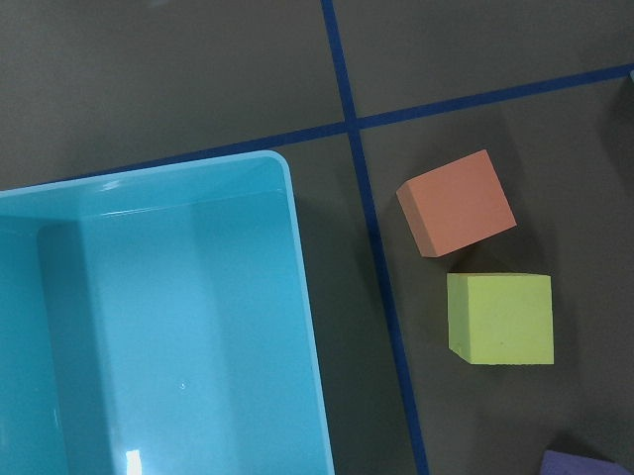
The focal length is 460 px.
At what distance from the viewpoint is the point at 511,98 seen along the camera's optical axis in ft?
1.304

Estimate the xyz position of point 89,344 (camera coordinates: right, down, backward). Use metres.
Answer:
(-0.197, 0.092, -0.399)

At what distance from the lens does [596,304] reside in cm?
39.2

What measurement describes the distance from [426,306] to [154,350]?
0.238 m

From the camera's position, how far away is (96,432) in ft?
1.302

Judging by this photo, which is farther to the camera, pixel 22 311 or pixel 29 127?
pixel 29 127

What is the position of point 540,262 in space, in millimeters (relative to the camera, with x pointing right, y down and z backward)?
(191, 20, -394)

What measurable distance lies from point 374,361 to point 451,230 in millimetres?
134

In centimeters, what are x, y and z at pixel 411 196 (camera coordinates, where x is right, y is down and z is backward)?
(7.2, -3.3, -34.8)

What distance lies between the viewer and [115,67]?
0.406 meters

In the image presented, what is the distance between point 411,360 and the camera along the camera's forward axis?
15.52 inches

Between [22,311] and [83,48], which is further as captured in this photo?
[83,48]

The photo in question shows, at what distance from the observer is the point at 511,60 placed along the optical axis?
0.398 m

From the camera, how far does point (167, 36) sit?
405 mm

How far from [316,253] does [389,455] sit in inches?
7.23

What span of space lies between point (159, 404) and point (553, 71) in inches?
17.54

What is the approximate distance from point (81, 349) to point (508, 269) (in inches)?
14.77

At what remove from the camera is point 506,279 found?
1.103ft

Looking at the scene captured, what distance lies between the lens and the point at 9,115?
407 mm

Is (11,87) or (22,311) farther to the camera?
(11,87)

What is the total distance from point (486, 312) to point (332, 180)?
0.165 m
